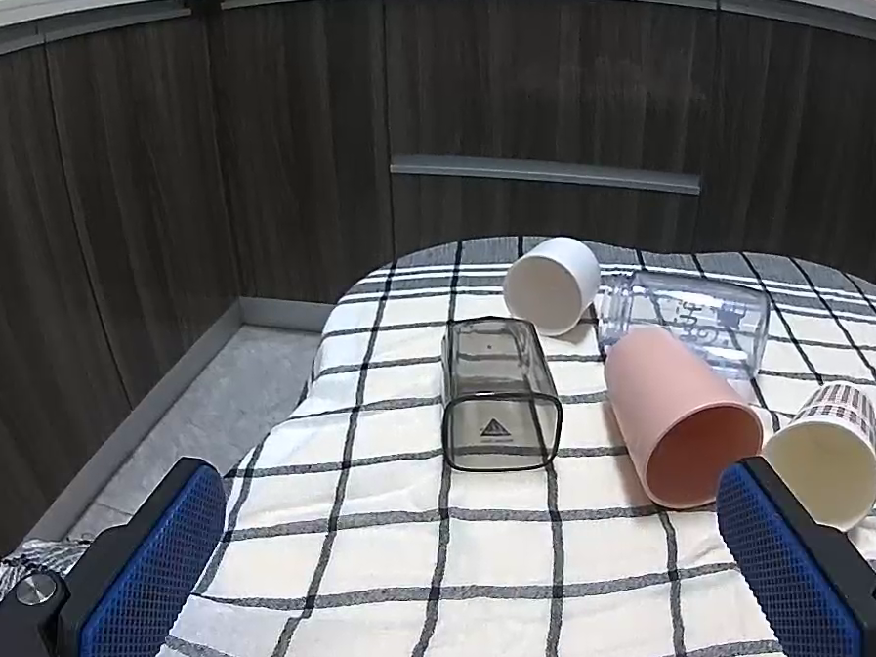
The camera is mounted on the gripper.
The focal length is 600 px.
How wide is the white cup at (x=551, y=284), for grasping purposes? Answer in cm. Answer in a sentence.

I'd estimate 6 centimeters.

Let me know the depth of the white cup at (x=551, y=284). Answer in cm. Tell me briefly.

46 centimeters or so.

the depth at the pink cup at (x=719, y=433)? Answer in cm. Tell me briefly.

31 centimeters.

